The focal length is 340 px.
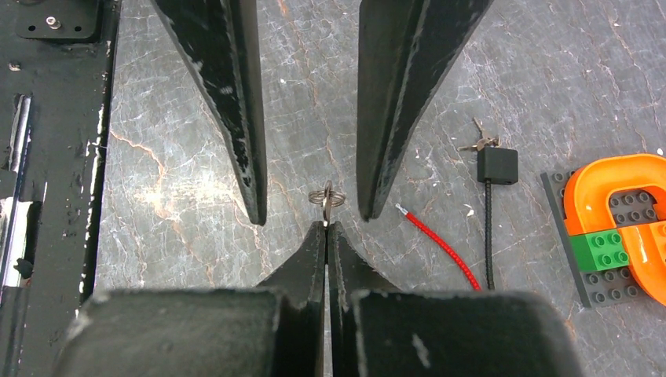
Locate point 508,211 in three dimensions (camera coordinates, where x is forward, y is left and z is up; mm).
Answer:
(322, -169, -21)

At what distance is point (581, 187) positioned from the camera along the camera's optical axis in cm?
30.8

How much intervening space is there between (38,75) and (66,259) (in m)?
0.176

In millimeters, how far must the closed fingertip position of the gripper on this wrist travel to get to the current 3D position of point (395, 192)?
179

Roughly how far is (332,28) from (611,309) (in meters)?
0.381

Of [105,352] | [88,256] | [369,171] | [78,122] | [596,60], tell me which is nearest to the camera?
[105,352]

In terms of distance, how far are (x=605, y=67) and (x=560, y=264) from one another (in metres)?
0.233

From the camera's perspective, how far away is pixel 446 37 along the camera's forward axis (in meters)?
0.073

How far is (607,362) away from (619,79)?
29.4 centimetres

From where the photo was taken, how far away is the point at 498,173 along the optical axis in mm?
310

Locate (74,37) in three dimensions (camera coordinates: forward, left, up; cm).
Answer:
(31.7, 24.2, 14.3)

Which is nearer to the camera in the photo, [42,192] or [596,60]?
[42,192]

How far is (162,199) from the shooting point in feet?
0.974

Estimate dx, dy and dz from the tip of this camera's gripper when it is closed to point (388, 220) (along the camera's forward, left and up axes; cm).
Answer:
(16.0, -5.3, -1.1)

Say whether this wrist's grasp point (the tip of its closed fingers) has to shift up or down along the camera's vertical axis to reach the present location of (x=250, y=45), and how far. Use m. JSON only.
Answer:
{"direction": "up", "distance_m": 0.049}

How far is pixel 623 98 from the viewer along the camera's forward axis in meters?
0.366

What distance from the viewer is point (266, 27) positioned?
1.149 feet

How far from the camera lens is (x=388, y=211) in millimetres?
311

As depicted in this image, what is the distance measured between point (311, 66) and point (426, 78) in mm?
284

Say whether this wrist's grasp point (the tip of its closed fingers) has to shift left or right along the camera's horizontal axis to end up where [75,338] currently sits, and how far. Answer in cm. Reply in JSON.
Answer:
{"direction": "left", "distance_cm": 2.2}

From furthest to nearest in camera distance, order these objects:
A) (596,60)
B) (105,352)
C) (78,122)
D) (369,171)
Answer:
(596,60) → (78,122) → (369,171) → (105,352)

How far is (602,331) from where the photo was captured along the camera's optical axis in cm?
30.1

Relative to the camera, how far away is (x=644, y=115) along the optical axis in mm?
363

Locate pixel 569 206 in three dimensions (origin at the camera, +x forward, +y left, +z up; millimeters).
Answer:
(305, -216, -16)

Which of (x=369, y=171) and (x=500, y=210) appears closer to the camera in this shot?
(x=369, y=171)

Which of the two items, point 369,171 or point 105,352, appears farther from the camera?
point 369,171

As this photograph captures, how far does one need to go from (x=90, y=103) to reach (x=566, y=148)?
18.37 inches
